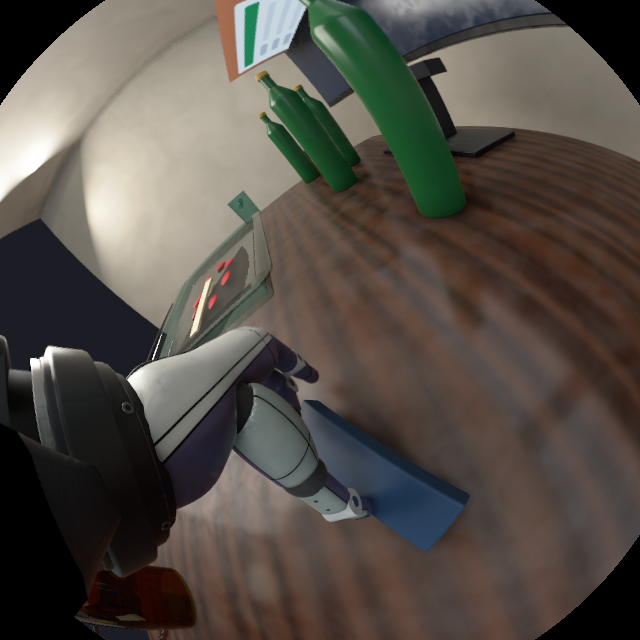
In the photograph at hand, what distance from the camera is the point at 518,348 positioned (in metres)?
0.125

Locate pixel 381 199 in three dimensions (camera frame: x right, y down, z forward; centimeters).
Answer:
(11.4, -22.3, 38.0)

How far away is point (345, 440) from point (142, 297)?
251.0 cm

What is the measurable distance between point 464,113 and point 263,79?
1.303m

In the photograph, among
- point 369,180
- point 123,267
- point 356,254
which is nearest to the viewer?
point 356,254

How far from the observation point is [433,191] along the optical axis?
8.88 inches

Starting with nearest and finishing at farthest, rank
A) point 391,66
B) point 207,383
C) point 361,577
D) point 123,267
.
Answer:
point 207,383 < point 361,577 < point 391,66 < point 123,267

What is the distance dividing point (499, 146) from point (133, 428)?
0.606m

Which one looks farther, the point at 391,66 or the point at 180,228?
the point at 180,228

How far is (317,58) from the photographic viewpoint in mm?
421

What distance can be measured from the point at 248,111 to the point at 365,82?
1.880 m

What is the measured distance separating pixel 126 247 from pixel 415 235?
2351 mm

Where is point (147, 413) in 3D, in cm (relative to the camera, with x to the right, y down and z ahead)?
(-4.3, 2.3, 4.3)

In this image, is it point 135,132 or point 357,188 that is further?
point 135,132

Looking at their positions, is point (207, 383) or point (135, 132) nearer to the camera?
point (207, 383)

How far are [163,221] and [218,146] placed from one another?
0.781 meters

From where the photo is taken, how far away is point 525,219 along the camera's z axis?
0.564 ft

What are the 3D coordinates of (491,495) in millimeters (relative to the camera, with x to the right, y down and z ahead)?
(103, 105, 83)

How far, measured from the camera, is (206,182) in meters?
1.502

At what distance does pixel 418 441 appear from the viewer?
0.135m

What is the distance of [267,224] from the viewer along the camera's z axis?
74.5 centimetres

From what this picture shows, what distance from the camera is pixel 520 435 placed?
3.70 inches

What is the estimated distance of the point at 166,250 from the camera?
5.599ft
